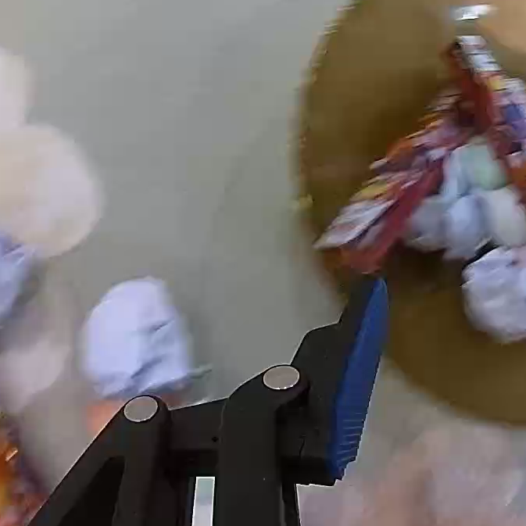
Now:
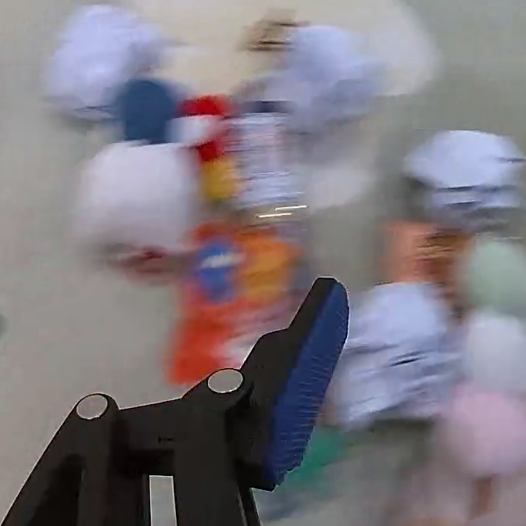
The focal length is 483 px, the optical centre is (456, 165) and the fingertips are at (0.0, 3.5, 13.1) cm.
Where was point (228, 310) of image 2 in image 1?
out of view
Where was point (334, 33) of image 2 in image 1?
out of view
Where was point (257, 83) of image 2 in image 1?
out of view
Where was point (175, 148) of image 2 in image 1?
out of view
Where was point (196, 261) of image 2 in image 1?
out of view
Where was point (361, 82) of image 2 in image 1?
[1, 269]
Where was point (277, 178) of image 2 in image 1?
out of view
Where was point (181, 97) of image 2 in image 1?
out of view
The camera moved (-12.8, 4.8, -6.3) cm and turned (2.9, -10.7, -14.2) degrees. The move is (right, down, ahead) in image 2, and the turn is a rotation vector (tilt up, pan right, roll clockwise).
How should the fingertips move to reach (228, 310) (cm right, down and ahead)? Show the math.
Match in image 1: out of view, so can't triangulate
Depth ≈ 17.7 cm
Right of the camera ≈ -9.4 cm
Down from the camera ≈ 6.0 cm
Offset = (right, down, depth) − fingertips = (-9.4, 6.0, 17.7) − (0.0, 3.5, 13.1) = (-9.4, 2.5, 4.6) cm
Between the fingers? no
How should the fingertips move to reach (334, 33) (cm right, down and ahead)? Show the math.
Match in image 1: out of view, so can't triangulate
Depth ≈ 22.4 cm
Right of the camera ≈ -6.0 cm
Down from the camera ≈ -6.4 cm
Offset = (right, down, depth) − fingertips = (-6.0, -6.4, 22.4) − (0.0, 3.5, 13.1) = (-6.0, -9.9, 9.3) cm
Between the fingers? no
